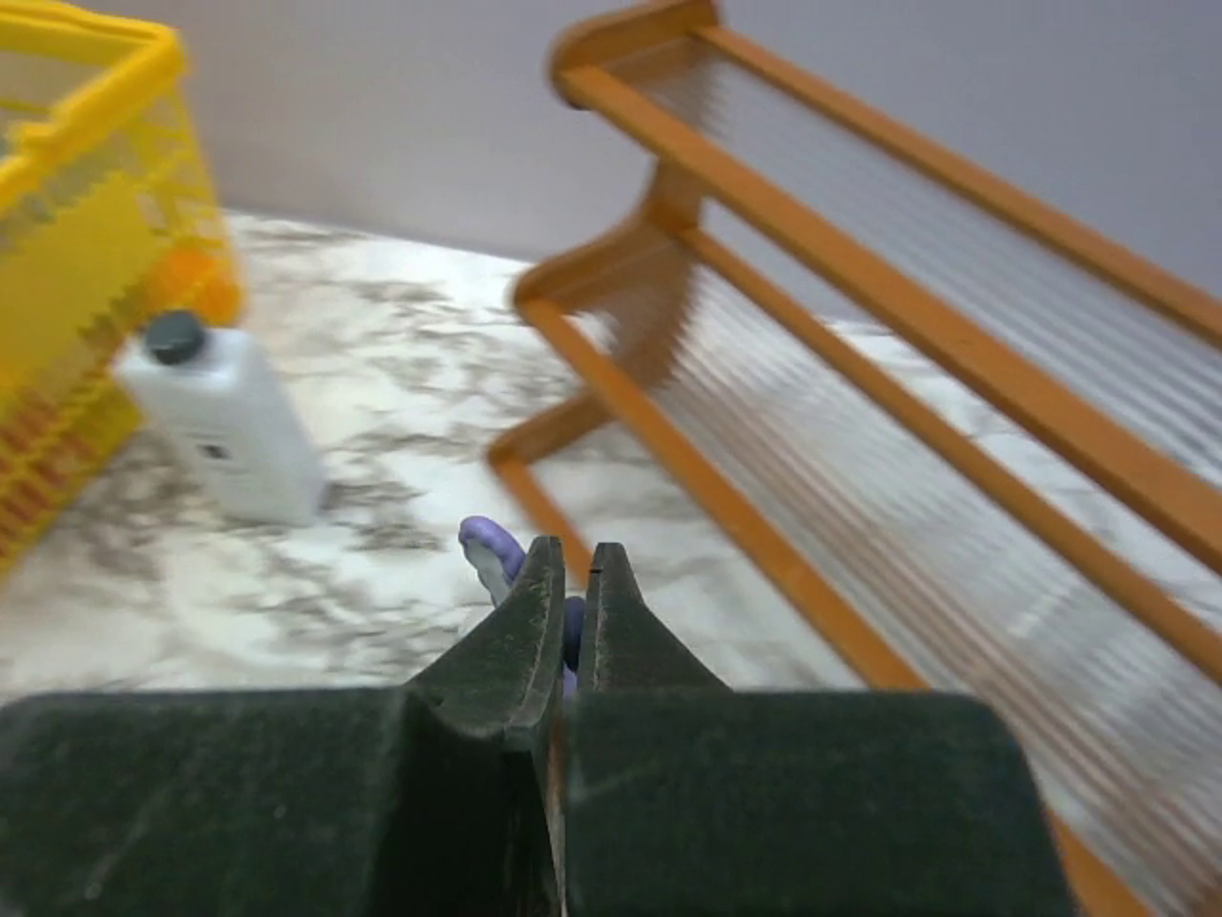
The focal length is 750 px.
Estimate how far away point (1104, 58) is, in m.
0.489
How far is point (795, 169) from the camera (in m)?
0.334
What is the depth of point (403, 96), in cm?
65.4
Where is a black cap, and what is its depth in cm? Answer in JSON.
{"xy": [176, 335], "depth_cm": 43.2}
